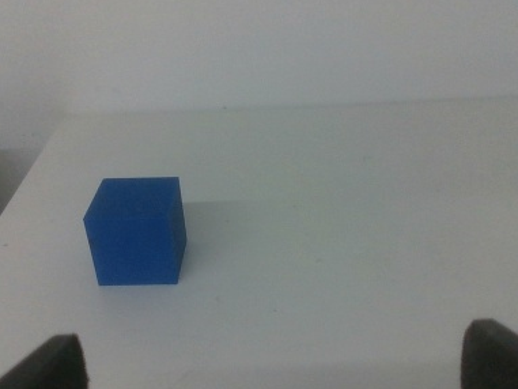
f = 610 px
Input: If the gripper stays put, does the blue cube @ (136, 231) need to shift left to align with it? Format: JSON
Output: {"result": false}
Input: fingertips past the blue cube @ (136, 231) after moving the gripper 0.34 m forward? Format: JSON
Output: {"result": true}
